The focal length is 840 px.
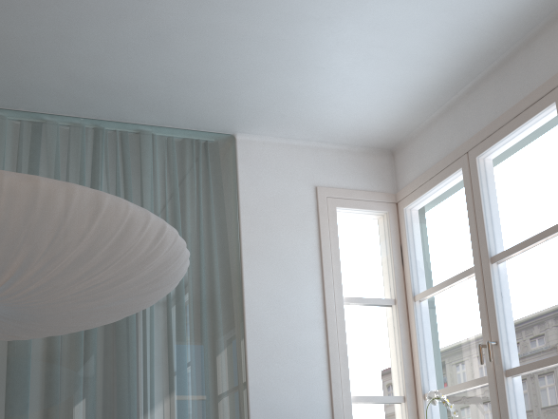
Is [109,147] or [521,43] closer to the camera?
[521,43]

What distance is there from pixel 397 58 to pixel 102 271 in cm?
207

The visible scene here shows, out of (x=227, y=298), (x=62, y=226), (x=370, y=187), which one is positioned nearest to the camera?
(x=62, y=226)

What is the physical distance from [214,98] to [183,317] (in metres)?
1.09

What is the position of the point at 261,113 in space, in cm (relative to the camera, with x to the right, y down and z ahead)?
(-9, -48, 436)

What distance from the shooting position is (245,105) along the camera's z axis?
14.0ft

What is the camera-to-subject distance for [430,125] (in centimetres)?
456

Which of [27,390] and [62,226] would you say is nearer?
[62,226]

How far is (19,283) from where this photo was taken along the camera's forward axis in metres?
2.33

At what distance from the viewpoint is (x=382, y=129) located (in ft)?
15.2

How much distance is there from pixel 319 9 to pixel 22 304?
179cm

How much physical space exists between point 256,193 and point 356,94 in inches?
28.8

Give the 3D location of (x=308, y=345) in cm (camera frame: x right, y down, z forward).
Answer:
(15, 70, 429)

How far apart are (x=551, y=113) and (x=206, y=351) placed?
1380 inches

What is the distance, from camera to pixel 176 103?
420cm

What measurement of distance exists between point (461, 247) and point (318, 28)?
90.8 feet

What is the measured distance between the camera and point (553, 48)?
3.70 m

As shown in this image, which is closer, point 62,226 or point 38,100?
point 62,226

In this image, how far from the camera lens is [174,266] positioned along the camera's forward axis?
8.59 feet

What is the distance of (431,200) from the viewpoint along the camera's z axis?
131 feet

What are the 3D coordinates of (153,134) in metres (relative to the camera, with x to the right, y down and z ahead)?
(-0.65, -0.39, 4.39)

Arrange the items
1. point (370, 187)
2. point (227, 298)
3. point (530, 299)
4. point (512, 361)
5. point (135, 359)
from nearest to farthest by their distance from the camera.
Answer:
point (135, 359) < point (227, 298) < point (370, 187) < point (530, 299) < point (512, 361)

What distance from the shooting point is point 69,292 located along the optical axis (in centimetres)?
245
